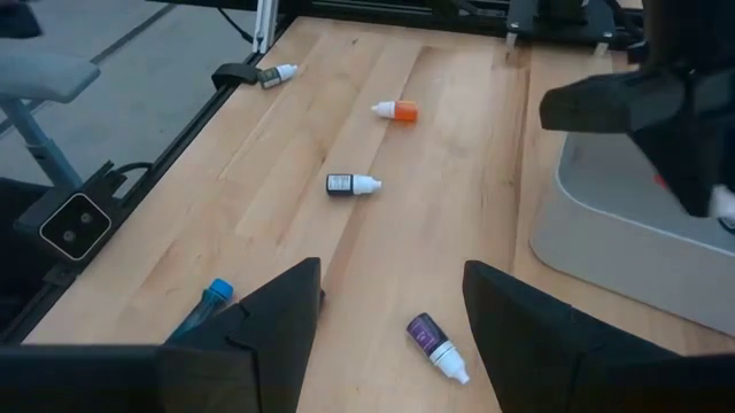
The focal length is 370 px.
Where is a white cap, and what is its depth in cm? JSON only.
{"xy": [365, 184], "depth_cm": 33.0}
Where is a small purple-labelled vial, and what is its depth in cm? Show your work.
Position in the image: (427, 334)
Edge pixels: (415, 319), (466, 382)
Span in the image = sqrt((466 - 415)**2 + (382 - 319)**2) = 81 px
Physical span ~ 4.9 cm
Depth = focal length * physical span / span in the image = 370 * 4.9 / 81 = 22.4 cm
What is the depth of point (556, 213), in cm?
24.2
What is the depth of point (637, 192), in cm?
32.2
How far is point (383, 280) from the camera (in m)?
0.287
